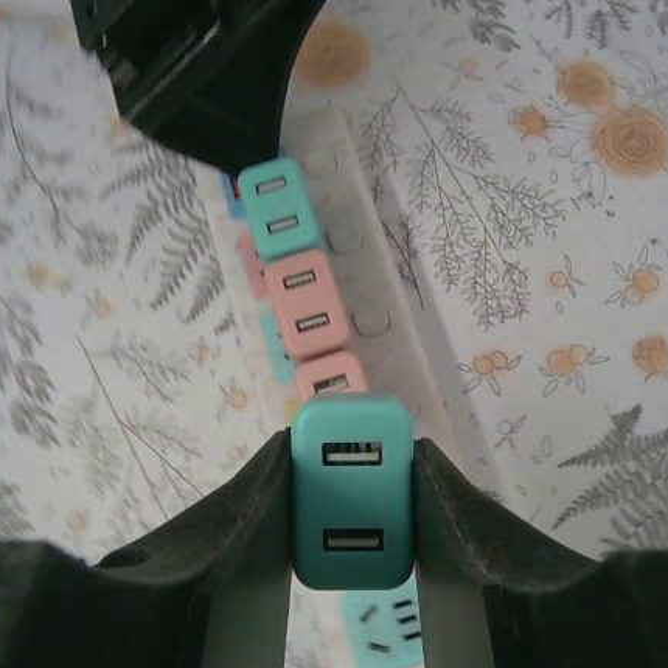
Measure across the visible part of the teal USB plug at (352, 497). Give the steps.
True span ~ 4.1 cm
Endpoints: (351, 393), (354, 589)
Span in the image = sqrt((354 - 351)**2 + (589 - 393)**2) = 196 px
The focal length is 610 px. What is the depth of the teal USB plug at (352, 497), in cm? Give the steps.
Distance from the camera = focal length * true span / span in the image = 610 * 4.1 / 196 = 12.8 cm
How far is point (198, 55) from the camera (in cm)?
20.5
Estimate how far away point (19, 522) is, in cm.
29.3
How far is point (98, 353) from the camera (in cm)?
31.1
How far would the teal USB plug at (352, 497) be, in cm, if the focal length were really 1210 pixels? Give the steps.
Distance from the camera = focal length * true span / span in the image = 1210 * 4.1 / 196 = 25.3 cm
